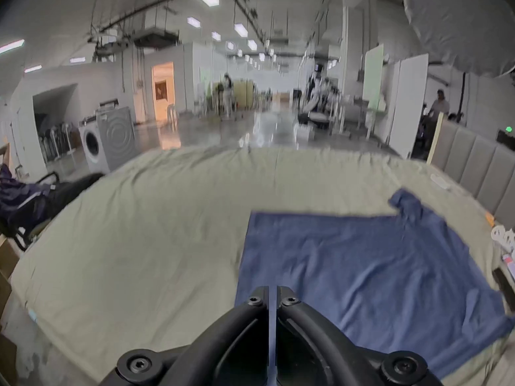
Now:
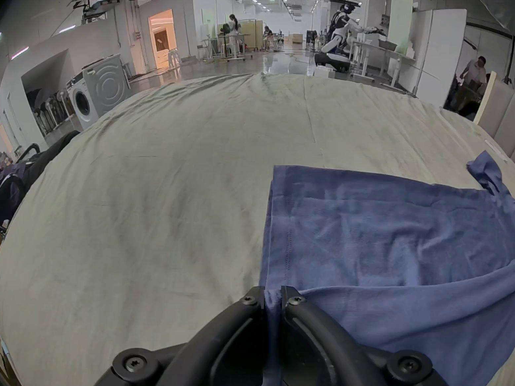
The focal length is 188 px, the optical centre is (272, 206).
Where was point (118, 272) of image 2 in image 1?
[173, 256]
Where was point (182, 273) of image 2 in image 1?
[210, 254]
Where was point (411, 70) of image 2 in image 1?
[384, 121]
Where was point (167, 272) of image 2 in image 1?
[202, 255]
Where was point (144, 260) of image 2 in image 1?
[189, 251]
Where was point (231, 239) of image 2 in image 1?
[233, 241]
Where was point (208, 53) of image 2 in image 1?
[203, 110]
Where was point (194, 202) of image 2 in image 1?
[214, 227]
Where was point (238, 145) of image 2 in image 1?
[235, 200]
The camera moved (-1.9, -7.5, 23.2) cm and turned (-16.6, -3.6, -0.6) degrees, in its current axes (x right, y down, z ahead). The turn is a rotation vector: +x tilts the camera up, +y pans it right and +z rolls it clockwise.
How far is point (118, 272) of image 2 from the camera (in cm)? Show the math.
In image 1: (173, 256)
Lens distortion: too large to triangulate
Depth by eye ≈ 15.3 cm
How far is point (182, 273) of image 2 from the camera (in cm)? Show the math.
In image 1: (210, 254)
Lens distortion: too large to triangulate
Depth by eye ≈ 15.9 cm
